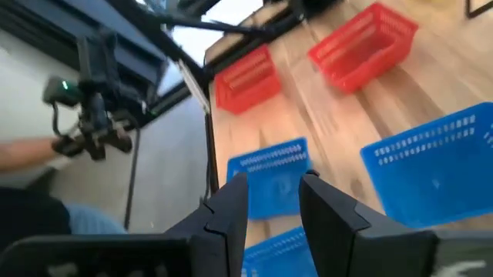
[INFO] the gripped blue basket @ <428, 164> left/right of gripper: right
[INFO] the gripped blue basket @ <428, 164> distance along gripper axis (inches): 8.2
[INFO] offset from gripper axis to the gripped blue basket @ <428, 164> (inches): 9.1 to the right and 3.7 down
